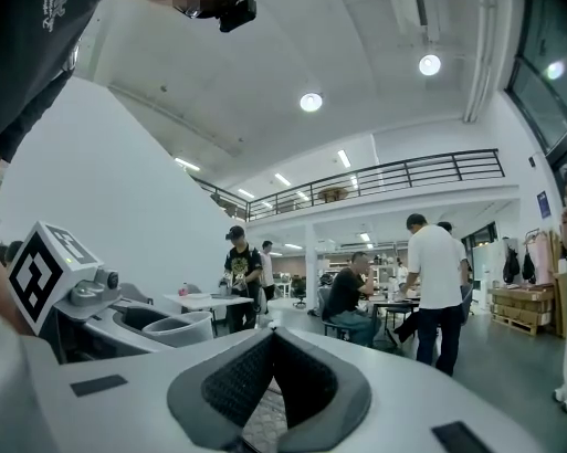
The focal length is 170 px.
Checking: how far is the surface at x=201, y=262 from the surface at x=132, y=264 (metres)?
1.16
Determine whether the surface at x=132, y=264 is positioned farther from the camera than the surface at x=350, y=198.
No
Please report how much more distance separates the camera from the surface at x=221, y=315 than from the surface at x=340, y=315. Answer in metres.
0.99
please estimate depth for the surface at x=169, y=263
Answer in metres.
2.16
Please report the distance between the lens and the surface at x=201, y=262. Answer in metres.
2.68
